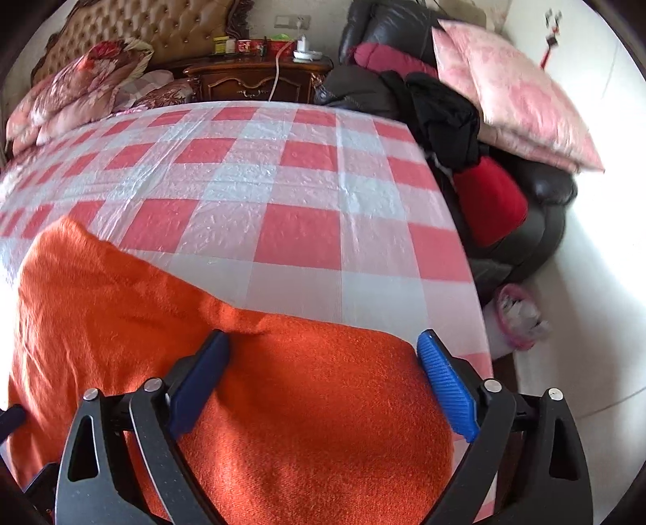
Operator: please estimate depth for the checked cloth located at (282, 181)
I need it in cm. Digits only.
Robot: 20.8
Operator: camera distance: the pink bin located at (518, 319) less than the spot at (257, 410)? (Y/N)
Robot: N
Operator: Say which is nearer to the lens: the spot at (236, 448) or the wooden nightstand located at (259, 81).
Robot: spot at (236, 448)
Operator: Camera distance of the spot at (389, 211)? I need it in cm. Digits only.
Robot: 20.6
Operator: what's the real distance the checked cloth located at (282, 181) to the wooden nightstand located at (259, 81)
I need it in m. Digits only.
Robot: 0.840
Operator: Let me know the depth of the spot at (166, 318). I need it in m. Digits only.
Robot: 0.119
